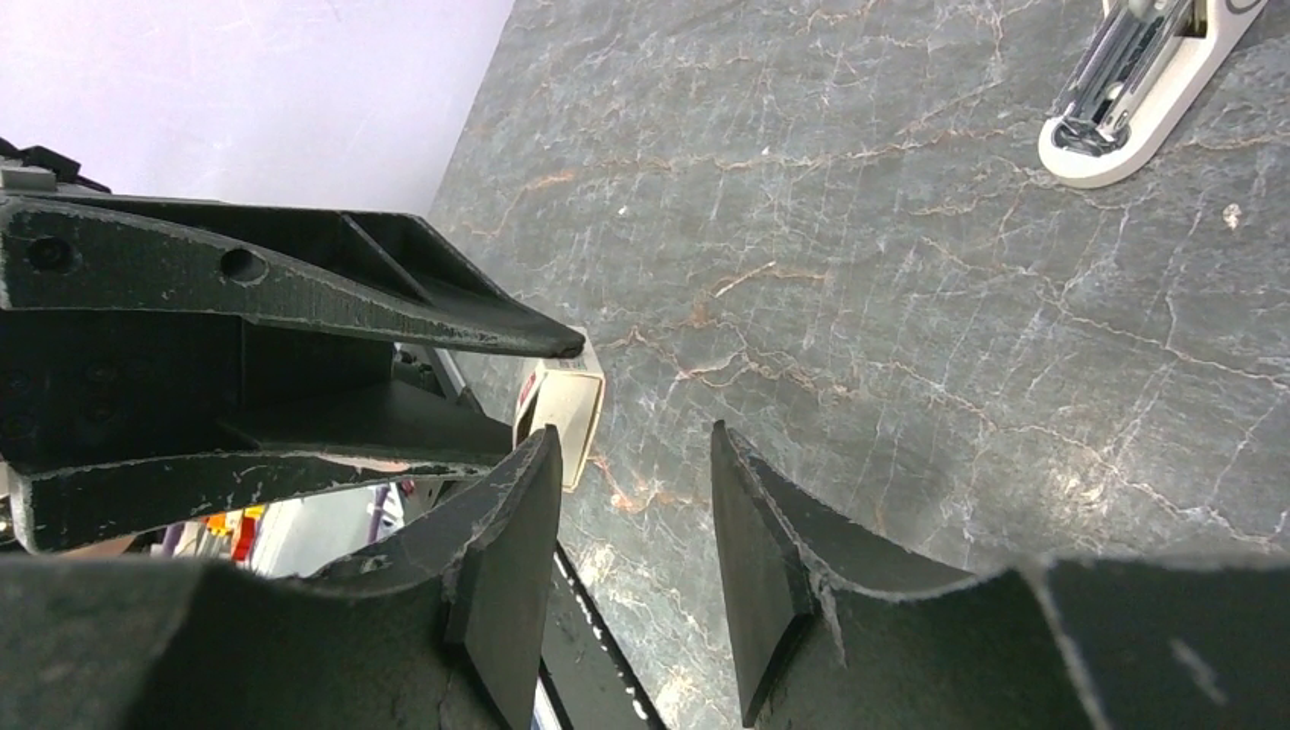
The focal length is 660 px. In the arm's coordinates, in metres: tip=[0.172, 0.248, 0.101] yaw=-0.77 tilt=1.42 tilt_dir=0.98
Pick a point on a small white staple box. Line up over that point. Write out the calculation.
Small white staple box: pixel (562, 387)
Going straight down, the gripper lands at: (866, 505)
Error right in the picture ~ -0.013 m
Error up in the picture ~ 0.014 m
Picture right, in the arm's axes = (cos(yaw), sin(yaw)) = (cos(-0.77), sin(-0.77)) = (0.718, -0.696)
Picture up, in the arm's axes = (-sin(yaw), cos(yaw)) = (0.696, 0.718)
Move = error right * picture right + error up * picture up = -0.013 * (0.718, -0.696) + 0.014 * (0.696, 0.718) = (0.000, 0.019) m
Goal = tip + move = (0.172, 0.248) + (0.000, 0.019) = (0.172, 0.267) m
Distance to move = sqrt(0.000**2 + 0.019**2) = 0.019 m
Lined up before moving (within 0.02 m)? 0.019 < 0.02, so yes
